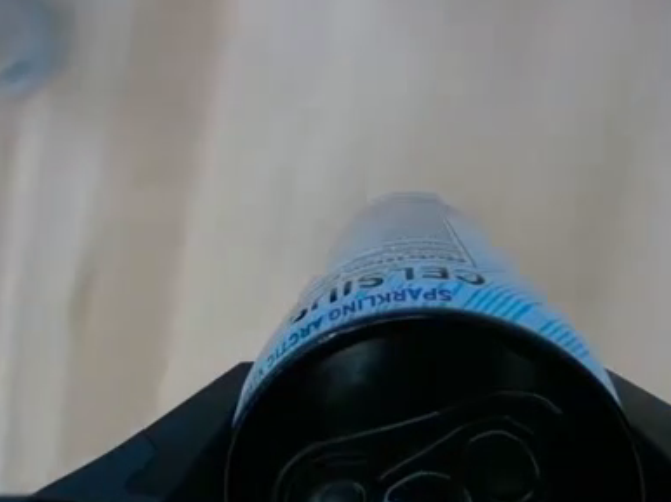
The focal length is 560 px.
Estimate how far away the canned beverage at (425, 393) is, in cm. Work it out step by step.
Actual span ≈ 4.7 cm
Endpoints: (242, 393), (614, 393)
Span in the image = 614 − 242 = 372 px
Depth = focal length × actual span / span in the image = 560 × 4.7 / 372 = 7.1 cm
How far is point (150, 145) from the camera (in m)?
0.261
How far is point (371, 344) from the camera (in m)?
0.071
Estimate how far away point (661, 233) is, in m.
0.234
